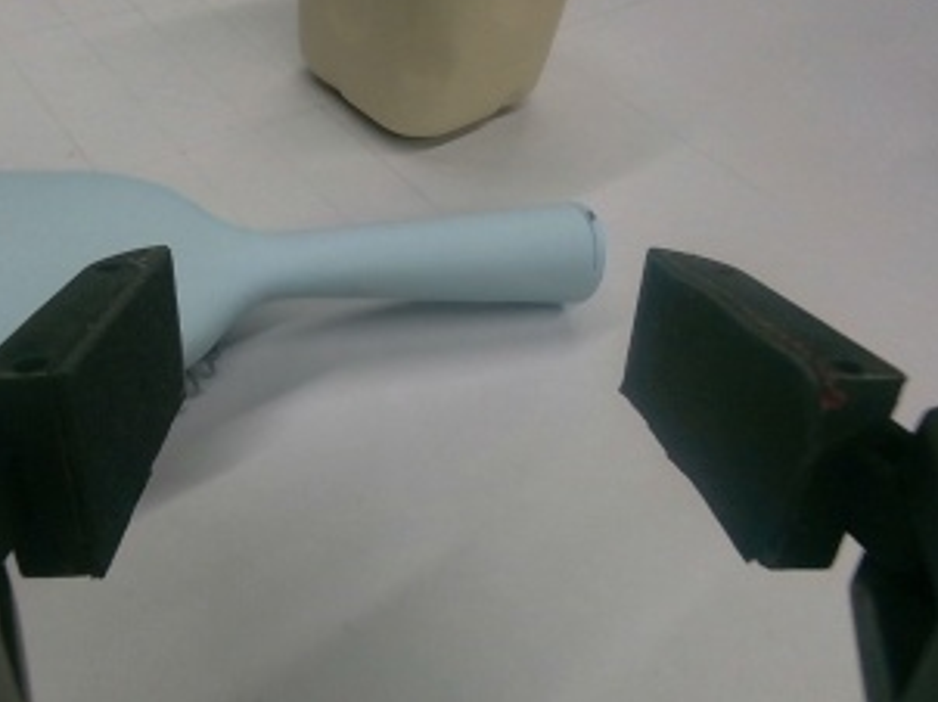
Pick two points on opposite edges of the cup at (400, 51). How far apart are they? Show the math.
Actual size ≈ 9.4 cm
Endpoints: (302, 51), (548, 51)
Size in the image = 548 - 302 = 246 px
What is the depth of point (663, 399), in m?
0.101
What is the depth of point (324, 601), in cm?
15.0
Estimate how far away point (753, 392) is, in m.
0.083
